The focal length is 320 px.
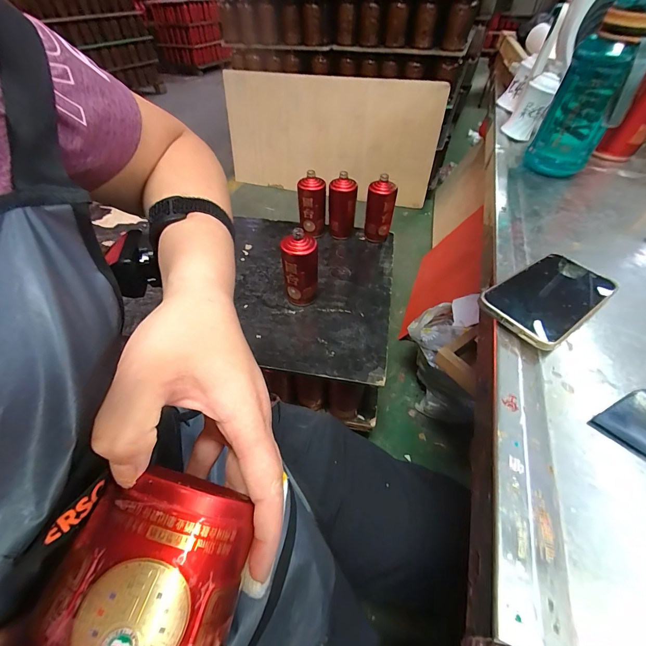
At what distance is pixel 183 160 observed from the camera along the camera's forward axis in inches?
11.09

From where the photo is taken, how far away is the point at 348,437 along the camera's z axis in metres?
0.39

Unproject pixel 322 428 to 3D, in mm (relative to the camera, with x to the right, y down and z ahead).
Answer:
(0, 126, 382)

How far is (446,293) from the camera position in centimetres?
117.3

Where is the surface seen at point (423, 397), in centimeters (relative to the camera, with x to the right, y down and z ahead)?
(30.8, 22.7, 97.5)

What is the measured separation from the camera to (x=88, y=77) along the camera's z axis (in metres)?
0.22

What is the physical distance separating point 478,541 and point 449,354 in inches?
17.24

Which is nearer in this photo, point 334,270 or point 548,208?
point 548,208

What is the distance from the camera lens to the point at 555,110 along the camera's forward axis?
0.52 metres

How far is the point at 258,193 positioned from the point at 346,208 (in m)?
1.11

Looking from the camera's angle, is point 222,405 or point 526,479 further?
point 526,479

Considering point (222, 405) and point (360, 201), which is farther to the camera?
point (360, 201)

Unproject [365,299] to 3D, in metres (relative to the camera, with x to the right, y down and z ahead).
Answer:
(0.111, -0.061, 0.834)

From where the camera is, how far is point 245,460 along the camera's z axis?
158 mm

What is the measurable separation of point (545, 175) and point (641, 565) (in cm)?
56.4

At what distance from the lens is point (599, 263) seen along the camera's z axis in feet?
1.28

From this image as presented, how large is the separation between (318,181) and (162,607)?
3.059 ft

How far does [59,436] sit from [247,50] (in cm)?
195.1

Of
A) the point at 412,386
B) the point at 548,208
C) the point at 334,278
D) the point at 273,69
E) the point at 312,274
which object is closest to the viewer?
the point at 548,208

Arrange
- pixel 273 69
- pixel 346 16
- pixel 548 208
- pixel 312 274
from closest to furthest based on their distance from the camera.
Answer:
pixel 548 208 → pixel 312 274 → pixel 346 16 → pixel 273 69

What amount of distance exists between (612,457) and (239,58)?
2.12m

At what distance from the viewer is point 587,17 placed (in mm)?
616

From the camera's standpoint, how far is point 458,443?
2.886ft
